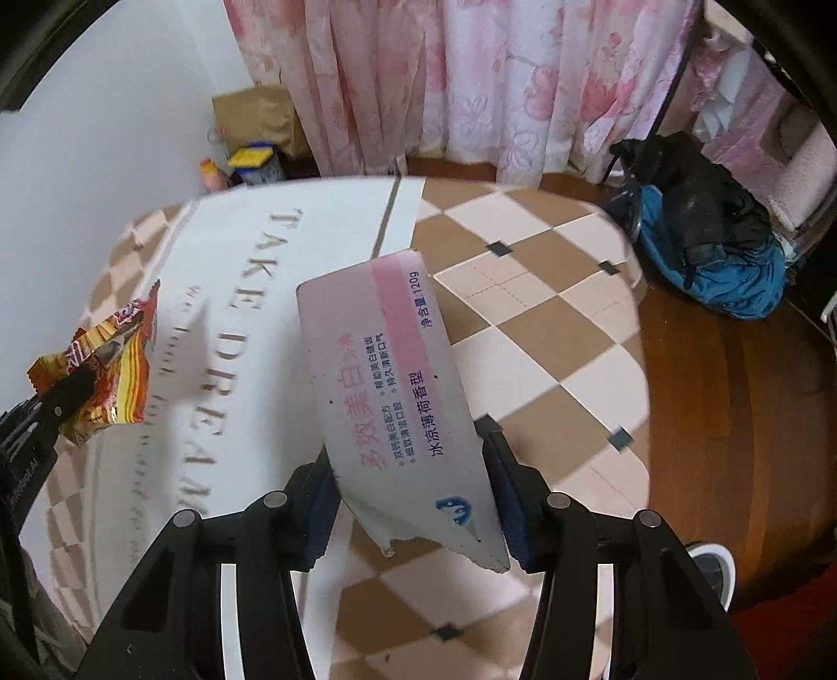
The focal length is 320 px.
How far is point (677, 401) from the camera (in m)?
0.56
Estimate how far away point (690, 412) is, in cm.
54.8
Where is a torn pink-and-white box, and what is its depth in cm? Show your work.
Location: (397, 387)
Opposite edges: (326, 450), (468, 406)
Apparent span = sqrt((468 - 326)^2 + (450 - 406)^2) = 149 px
Actual span: about 4.7 cm
Depth = focal length * actual span / apparent span = 320 * 4.7 / 149 = 10.1 cm
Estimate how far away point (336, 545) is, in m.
0.14
